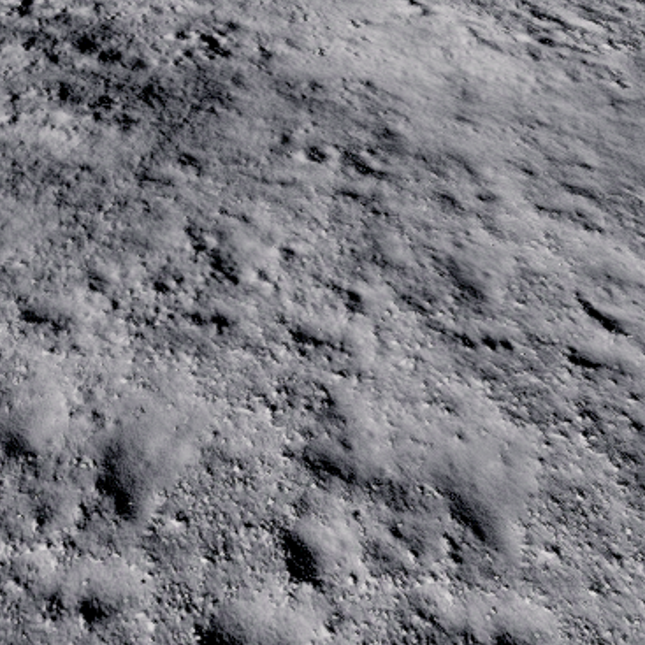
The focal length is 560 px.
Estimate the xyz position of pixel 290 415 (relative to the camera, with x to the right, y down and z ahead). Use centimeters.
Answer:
(-36, 121, 754)

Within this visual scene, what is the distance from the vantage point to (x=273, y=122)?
1385 cm

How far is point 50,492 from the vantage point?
23.1 feet

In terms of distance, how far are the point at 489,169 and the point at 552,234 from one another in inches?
102

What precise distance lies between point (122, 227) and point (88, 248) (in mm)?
730

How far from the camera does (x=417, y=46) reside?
17.6m

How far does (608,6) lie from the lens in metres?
20.9

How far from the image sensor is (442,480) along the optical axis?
6668 millimetres

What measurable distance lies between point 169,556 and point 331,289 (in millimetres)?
4596

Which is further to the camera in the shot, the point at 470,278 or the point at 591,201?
the point at 591,201

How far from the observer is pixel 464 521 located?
6280 millimetres

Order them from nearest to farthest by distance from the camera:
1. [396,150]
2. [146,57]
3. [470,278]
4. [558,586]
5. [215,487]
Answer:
1. [558,586]
2. [215,487]
3. [470,278]
4. [396,150]
5. [146,57]

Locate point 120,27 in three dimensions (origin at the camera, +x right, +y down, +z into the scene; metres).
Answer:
(-6.25, -9.41, 19.01)

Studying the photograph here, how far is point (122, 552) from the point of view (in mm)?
6431

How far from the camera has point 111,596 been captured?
6.11 m

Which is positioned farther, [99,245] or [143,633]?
[99,245]

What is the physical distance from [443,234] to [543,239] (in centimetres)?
189

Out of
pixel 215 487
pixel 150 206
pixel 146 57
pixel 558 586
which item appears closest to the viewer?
pixel 558 586

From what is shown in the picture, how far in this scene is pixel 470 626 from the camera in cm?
550

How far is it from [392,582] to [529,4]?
74.8 ft

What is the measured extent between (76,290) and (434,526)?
22.0 ft

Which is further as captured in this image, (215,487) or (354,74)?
(354,74)

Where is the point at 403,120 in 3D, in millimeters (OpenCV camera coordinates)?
(2064, -5040, 13775)
